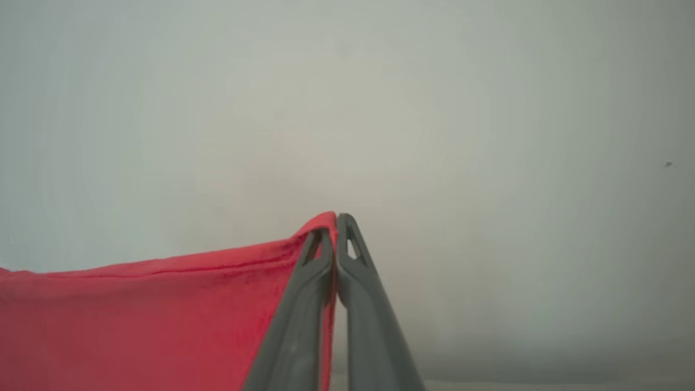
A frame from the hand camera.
The spot at (105, 172) appears at a camera distance of 48.2 cm.
Checking the spot at (53, 25) against the spot at (568, 315), the one with less depth is the spot at (568, 315).
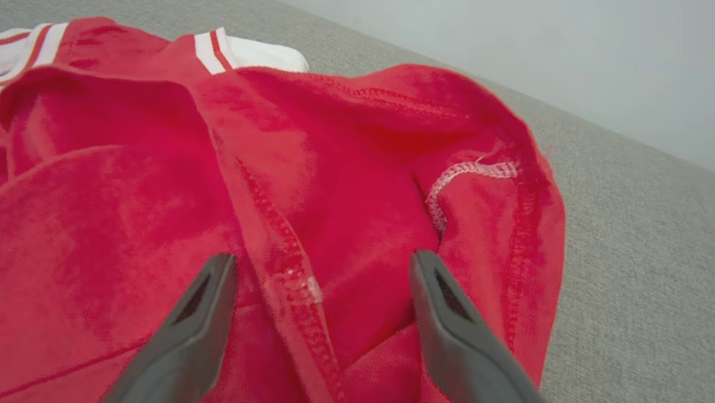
The spot at (378, 119) appears at a camera distance of 17.6 cm.
Checking the spot at (446, 218) against the red fabric at (144, 256), the one with less depth is the red fabric at (144, 256).
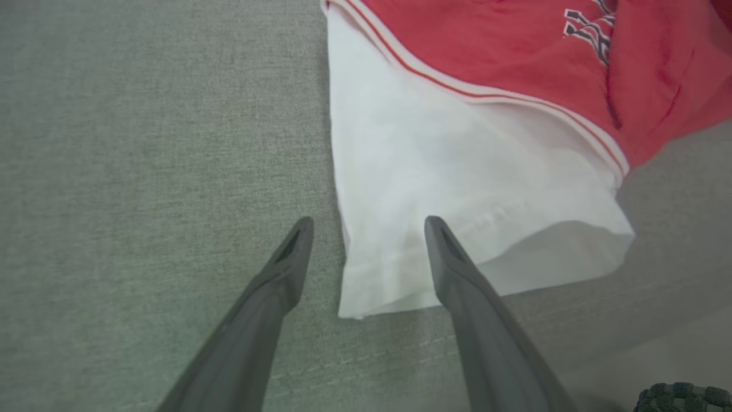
The white sleeve at (434, 189) appears at a camera distance of 11.9 cm.
Checking the spot at (114, 242) against the spot at (557, 128), the one with less depth is the spot at (114, 242).
